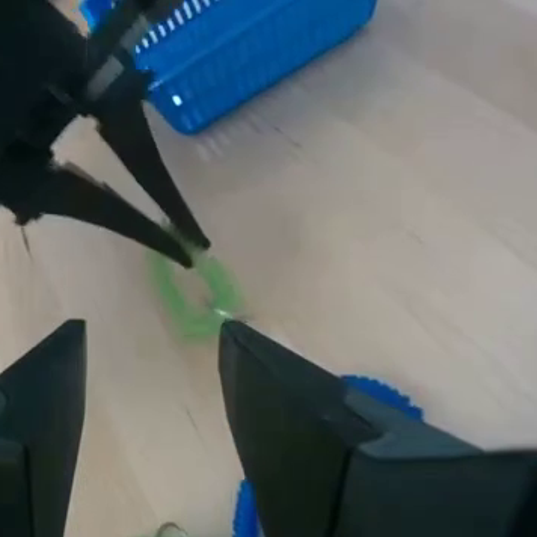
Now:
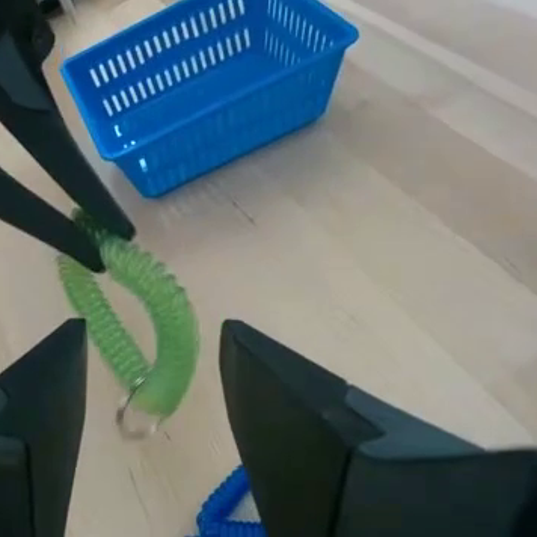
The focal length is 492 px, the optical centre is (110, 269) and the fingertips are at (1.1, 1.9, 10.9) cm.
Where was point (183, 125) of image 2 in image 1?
[211, 52]
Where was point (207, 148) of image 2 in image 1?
[243, 74]
